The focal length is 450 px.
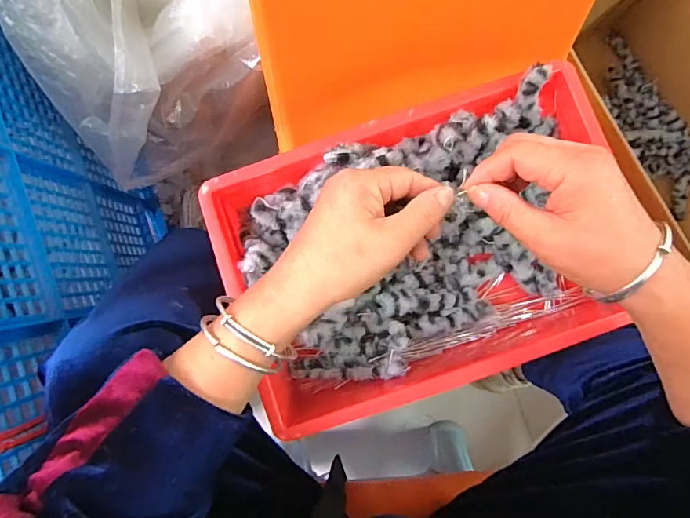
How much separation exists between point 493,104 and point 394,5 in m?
0.128

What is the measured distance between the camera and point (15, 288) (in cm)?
41.5

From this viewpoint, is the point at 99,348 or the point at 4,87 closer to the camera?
the point at 99,348

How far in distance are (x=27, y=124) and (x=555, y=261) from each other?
56.1cm

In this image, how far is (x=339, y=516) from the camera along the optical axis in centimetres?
46.6

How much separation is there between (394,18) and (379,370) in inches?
12.86

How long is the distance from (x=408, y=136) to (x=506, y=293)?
19.4 cm

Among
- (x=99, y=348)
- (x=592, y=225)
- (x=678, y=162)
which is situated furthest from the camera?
(x=678, y=162)

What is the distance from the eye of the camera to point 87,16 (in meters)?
0.463

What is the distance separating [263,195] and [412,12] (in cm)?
21.7

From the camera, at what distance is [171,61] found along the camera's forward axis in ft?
1.630

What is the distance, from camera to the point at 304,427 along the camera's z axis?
398 millimetres

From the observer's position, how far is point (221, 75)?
53.7cm

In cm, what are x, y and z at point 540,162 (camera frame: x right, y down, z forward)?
(11.8, -5.8, 27.4)

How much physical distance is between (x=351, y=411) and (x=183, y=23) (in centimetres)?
45.4

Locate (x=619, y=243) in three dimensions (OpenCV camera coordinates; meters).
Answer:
(0.159, -0.009, 0.263)

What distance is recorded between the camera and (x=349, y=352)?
0.457 m

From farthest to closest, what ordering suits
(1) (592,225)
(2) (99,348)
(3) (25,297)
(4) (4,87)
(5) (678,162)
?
1. (5) (678,162)
2. (4) (4,87)
3. (3) (25,297)
4. (2) (99,348)
5. (1) (592,225)

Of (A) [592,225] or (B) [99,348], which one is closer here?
(A) [592,225]

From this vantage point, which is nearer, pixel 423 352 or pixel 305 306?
pixel 305 306

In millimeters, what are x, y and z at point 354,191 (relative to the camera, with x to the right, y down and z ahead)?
(6, -42, 282)

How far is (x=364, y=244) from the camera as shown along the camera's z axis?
282mm

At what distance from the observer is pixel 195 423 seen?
0.283 m
